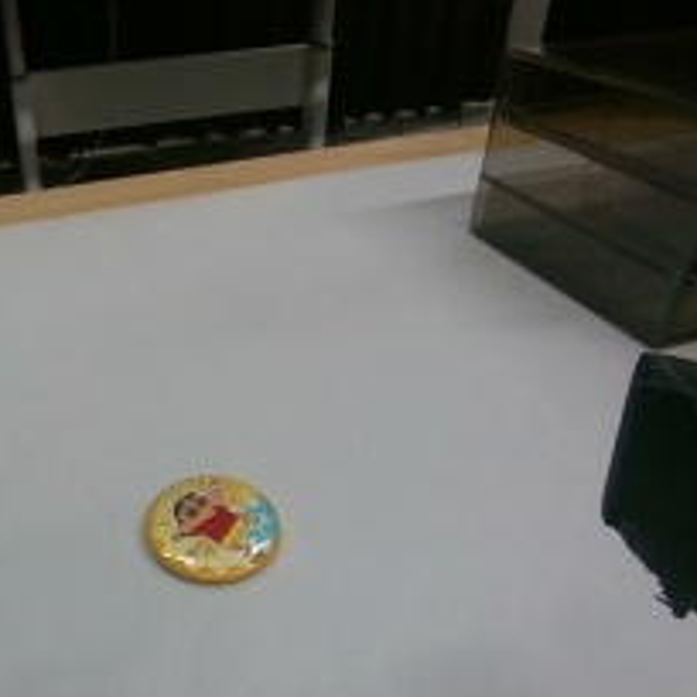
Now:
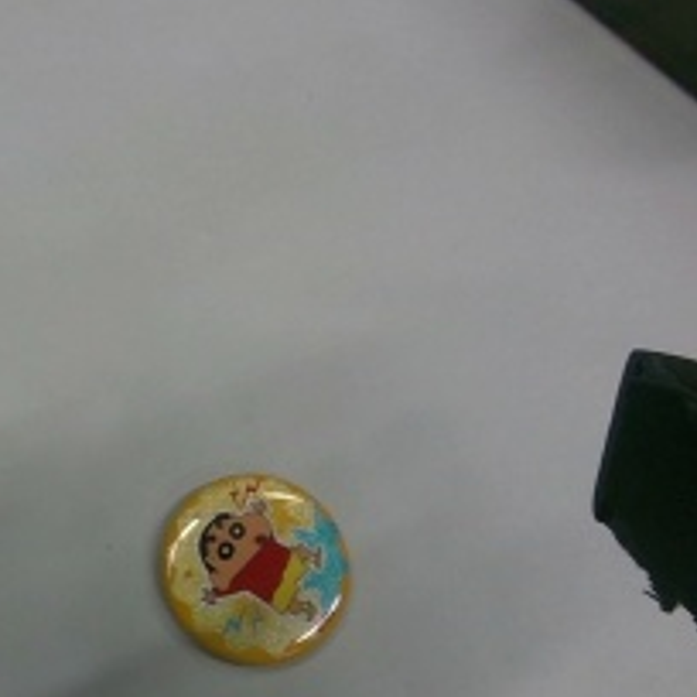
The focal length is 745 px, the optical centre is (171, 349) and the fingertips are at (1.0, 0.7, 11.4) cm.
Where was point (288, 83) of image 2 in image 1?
[276, 281]
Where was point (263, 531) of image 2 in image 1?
[219, 503]
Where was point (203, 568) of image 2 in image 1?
[174, 521]
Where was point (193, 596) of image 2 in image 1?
[166, 536]
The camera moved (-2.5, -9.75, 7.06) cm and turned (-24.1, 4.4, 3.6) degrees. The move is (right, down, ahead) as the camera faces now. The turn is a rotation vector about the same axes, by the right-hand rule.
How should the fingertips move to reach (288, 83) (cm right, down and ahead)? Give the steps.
Same point in image 1: (276, 281)
Lens distortion: small
With the camera's turn undone = (276, 281) rotated by (24.1, -4.4, -3.6) degrees = (212, -73)
Parallax in y = -73 - 83 = -156 px
Pixels from centre = -73 - 349 = -422 px
Depth = (focal length * move down - pixels from centre * move ahead) / parallax = (745 * (-9.75) - (-422) * 7.06) / (-156) = (-7263.75 - (-2979.32)) / (-156) = -4284.43 / (-156) = 27.5 cm
Right of the camera = (x - centre x) * depth / focal length = (288 - 171) * 27.5 / 745 = 4.3 cm
Down from the camera = (y - centre y) * depth / focal length = (83 - 349) * 27.5 / 745 = -9.8 cm
Offset = (right, down, depth) - fingertips = (4.3, -9.8, 27.5) - (1.0, 0.7, 11.4) = (3.3, -10.5, 16.1) cm
Would the fingertips close on that exact spot? no
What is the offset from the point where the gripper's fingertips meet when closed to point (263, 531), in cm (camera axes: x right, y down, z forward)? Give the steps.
Same point in image 1: (219, 503)
Lens distortion: small
With the camera's turn undone = (219, 503) rotated by (24.1, -4.4, -3.6) degrees = (161, 183)
Parallax in y = 183 - 531 = -348 px
Pixels from centre = 183 - 349 = -166 px
Depth = (focal length * move down - pixels from centre * move ahead) / parallax = (745 * (-9.75) - (-166) * 7.06) / (-348) = (-7263.75 - (-1171.96)) / (-348) = -6091.79 / (-348) = 17.5 cm
Right of the camera = (x - centre x) * depth / focal length = (263 - 171) * 17.5 / 745 = 2.2 cm
Down from the camera = (y - centre y) * depth / focal length = (531 - 349) * 17.5 / 745 = 4.3 cm
Offset = (right, down, depth) - fingertips = (2.2, 4.3, 17.5) - (1.0, 0.7, 11.4) = (1.2, 3.6, 6.1) cm
Would the fingertips close on that exact spot? no
